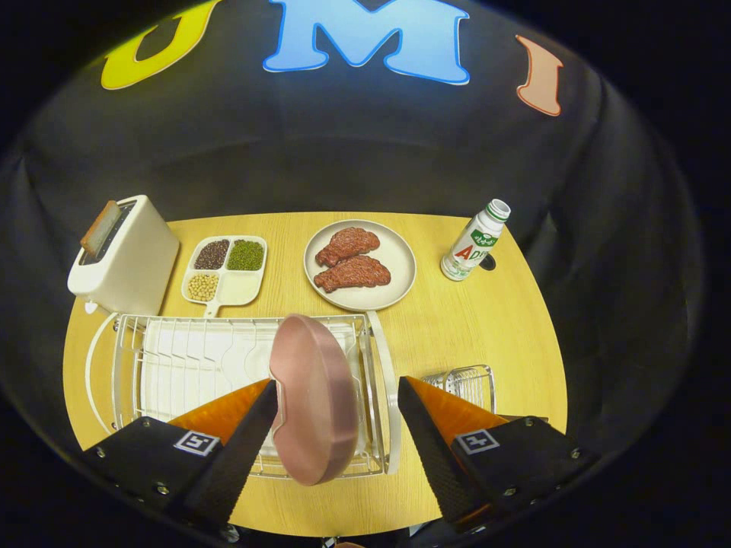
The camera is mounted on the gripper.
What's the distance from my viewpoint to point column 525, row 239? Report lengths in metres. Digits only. 0.767
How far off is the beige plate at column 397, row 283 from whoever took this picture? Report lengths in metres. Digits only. 0.435
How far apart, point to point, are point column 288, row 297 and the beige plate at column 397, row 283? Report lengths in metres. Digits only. 0.189
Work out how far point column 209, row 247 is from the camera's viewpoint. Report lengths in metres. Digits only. 0.422
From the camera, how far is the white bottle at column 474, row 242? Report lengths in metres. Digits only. 0.377
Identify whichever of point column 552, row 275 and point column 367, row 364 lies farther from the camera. point column 552, row 275
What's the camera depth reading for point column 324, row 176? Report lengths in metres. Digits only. 0.468
